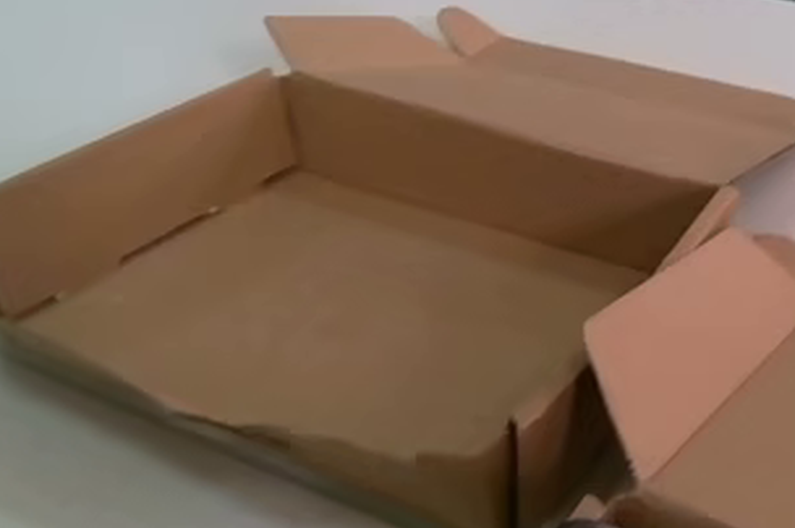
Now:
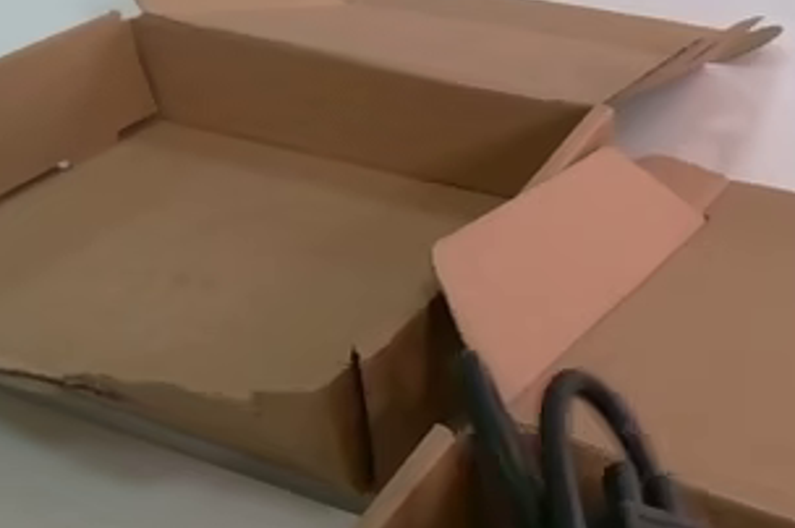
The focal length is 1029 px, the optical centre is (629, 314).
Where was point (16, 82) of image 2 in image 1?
[179, 134]
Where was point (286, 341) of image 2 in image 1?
[425, 396]
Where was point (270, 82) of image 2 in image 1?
[408, 143]
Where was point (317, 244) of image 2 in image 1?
[450, 302]
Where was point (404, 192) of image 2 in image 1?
[529, 254]
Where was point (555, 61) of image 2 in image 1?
[672, 132]
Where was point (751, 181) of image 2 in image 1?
out of view
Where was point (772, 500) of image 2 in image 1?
out of view
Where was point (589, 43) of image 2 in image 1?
[701, 113]
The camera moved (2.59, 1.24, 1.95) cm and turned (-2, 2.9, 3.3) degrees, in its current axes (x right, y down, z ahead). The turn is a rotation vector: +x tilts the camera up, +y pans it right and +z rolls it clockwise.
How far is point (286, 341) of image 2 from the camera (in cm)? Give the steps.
In image 1: (425, 396)
Lens distortion: small
Without the rotation = (425, 396) rotated by (2, -2.9, -3.3) degrees = (375, 374)
Parallax in x = 375 - 286 = 89 px
Pixels from centre = 375 - 629 = -254 px
Depth = (focal length × move right - pixels from centre × move ahead) / parallax = (1029 × 2.59 - (-254) × 1.95) / 89 = (2665.11 - (-495.3)) / 89 = 3160.41 / 89 = 35.5 cm
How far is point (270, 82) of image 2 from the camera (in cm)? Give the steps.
In image 1: (408, 143)
Lens distortion: small
Without the rotation = (408, 143) rotated by (2, -2.9, -3.3) degrees = (341, 118)
Parallax in x = 341 - 270 = 71 px
Pixels from centre = 341 - 629 = -288 px
Depth = (focal length × move right - pixels from centre × move ahead) / parallax = (1029 × 2.59 - (-288) × 1.95) / 71 = (2665.11 - (-561.6)) / 71 = 3226.71 / 71 = 45.4 cm
